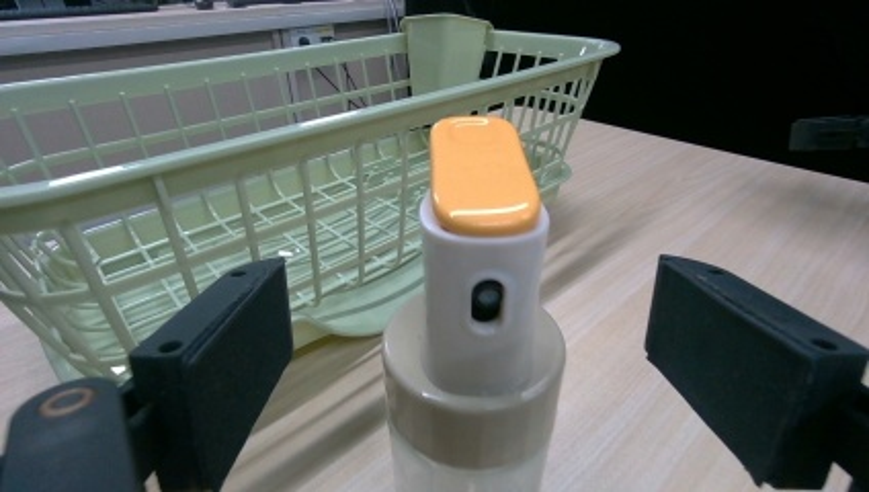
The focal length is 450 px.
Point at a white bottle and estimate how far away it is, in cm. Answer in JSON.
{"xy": [472, 337], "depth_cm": 11.6}
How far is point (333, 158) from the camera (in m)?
0.45
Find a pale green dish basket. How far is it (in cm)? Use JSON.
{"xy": [193, 169], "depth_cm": 16.6}
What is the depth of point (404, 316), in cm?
15.5
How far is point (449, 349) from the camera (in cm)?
12.0
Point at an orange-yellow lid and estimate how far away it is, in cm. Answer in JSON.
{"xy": [484, 187], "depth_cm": 10.9}
